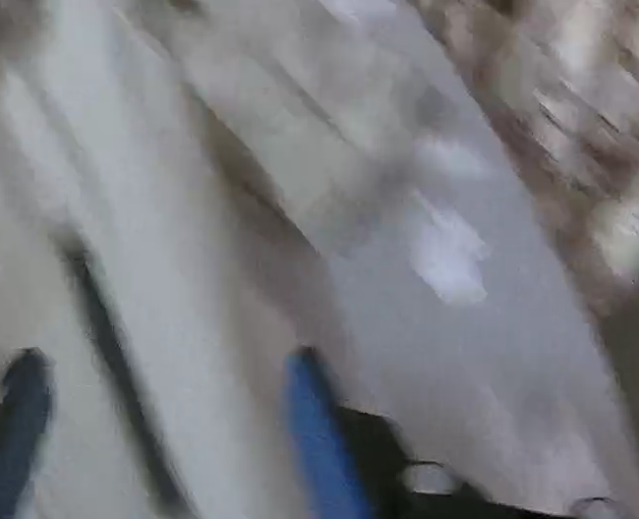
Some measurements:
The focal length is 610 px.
Of point column 516, row 110 and the dark strip located at column 132, row 401, the more remote from the camera is point column 516, row 110.
The range from the camera to point column 422, row 25 is 0.49 meters.
Measured in 3D, the distance from the dark strip located at column 132, row 401 to point column 516, row 110 is 0.77 meters.
Of the pair point column 516, row 457 and point column 377, row 208, the one farther out is point column 377, row 208.
The estimated depth of point column 525, row 194 from the camera is 0.36 meters.
The distance separating point column 422, row 25 and point column 627, row 193 is roughly 0.54 meters.
The distance between the camera and point column 621, row 247 comes out to 0.91 meters.
